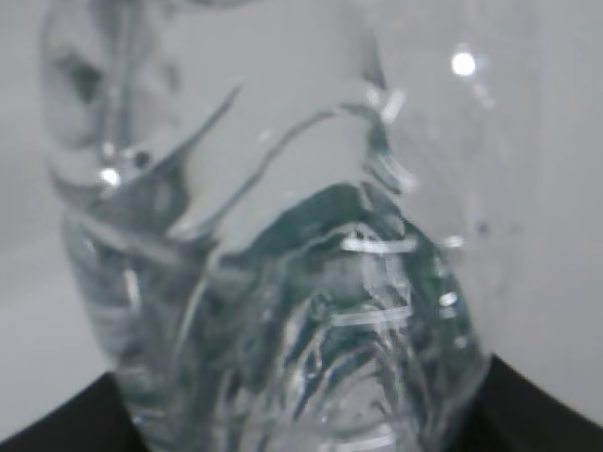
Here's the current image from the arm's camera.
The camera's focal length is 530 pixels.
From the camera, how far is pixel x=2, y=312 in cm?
27.6 centimeters

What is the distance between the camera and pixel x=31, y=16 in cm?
26.0 centimeters

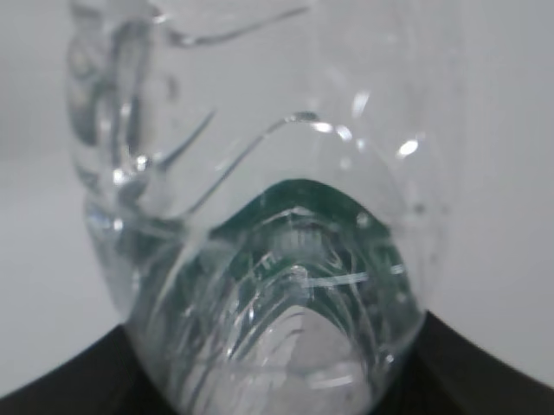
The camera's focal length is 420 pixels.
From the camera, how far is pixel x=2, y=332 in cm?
31.6 centimeters

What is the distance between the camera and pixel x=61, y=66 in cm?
30.2 centimeters

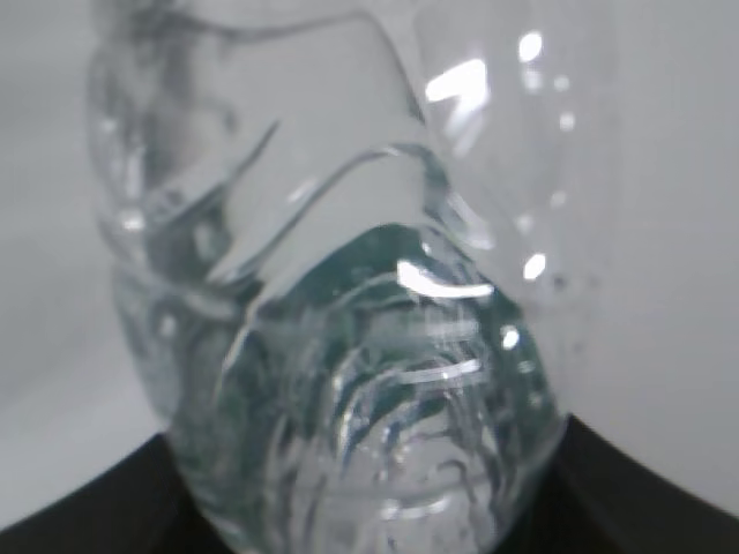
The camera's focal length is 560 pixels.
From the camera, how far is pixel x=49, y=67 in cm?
25.2 centimeters

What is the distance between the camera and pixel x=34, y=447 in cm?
24.7 centimeters

